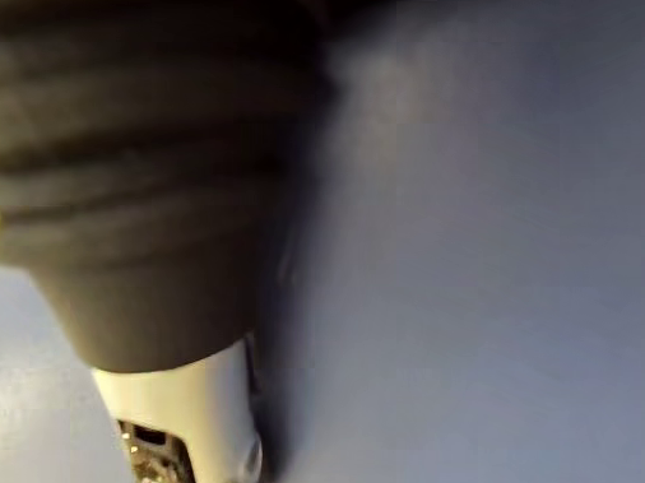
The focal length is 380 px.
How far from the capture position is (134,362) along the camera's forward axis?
7.6 centimetres

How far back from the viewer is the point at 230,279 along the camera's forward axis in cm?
7.8

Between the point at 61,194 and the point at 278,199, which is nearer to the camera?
the point at 61,194

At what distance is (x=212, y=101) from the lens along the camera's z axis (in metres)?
0.065

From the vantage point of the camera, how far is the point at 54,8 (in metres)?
0.055

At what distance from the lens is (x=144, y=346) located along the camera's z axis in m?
0.075

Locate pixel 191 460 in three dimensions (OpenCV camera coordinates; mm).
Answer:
(-32, 53, 87)

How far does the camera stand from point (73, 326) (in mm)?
74

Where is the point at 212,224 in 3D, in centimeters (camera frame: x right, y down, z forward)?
(-2.0, -0.3, 7.1)

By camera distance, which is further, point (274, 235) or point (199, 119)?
point (274, 235)

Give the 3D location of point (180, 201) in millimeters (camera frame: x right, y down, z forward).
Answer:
(-25, -7, 66)

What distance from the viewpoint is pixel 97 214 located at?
6.4 cm

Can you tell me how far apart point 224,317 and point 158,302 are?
14mm

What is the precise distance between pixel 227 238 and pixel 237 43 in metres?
0.033

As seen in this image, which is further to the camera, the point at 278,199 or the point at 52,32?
the point at 278,199

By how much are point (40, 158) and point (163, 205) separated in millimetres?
21

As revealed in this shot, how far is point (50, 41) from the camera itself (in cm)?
5.6

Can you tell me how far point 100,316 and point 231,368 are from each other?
0.030m

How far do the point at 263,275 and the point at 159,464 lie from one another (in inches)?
2.10

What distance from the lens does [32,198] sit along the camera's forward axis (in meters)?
0.063

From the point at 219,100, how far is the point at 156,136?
0.012 m
